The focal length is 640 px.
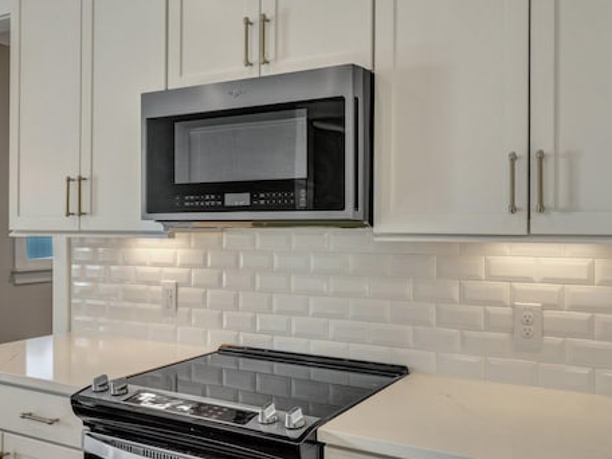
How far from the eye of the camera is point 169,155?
1.98 meters

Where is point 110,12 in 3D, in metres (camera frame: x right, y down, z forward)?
(-0.67, -0.74, 2.19)

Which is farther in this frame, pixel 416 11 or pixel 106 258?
pixel 106 258

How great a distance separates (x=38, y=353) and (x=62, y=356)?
11 cm

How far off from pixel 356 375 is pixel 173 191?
2.61 feet

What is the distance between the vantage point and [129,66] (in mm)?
2152

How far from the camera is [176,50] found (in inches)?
80.6

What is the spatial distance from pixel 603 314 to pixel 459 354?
0.42m

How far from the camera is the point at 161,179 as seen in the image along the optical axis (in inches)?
78.4

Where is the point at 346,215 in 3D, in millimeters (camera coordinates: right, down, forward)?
(107, -37, 1669)

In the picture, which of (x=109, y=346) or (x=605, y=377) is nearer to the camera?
(x=605, y=377)

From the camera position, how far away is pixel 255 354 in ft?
7.19

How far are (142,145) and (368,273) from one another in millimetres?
821

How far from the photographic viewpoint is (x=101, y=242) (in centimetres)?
261

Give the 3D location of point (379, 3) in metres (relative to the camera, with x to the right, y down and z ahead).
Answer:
(0.20, -0.60, 1.70)

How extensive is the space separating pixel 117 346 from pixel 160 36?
113 centimetres

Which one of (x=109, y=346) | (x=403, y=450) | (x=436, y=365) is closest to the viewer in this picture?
(x=403, y=450)

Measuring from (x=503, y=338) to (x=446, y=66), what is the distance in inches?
30.9

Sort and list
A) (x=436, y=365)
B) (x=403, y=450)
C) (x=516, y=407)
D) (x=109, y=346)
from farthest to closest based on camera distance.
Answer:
1. (x=109, y=346)
2. (x=436, y=365)
3. (x=516, y=407)
4. (x=403, y=450)

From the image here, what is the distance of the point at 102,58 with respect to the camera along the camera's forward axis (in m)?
2.21

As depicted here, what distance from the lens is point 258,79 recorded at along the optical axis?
182cm

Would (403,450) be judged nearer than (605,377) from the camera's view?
Yes

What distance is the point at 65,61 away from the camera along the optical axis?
2.31 meters
